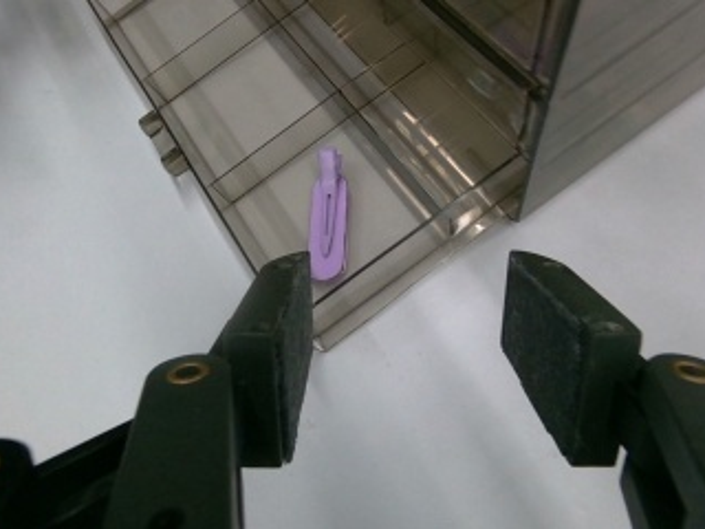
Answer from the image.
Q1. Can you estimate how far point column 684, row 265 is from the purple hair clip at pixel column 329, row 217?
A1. 129 mm

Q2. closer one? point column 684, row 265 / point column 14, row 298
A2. point column 684, row 265

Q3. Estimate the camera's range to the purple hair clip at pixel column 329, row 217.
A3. 190 mm

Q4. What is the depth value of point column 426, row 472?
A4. 158 mm

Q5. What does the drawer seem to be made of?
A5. Clear, tinted plastic

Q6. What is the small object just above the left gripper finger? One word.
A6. Clip

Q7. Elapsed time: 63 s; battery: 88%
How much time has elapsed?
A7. 63 seconds

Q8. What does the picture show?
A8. A black two-fingered gripper is above an open, see-through drawer with a purple hair clip in it, on a white surface.

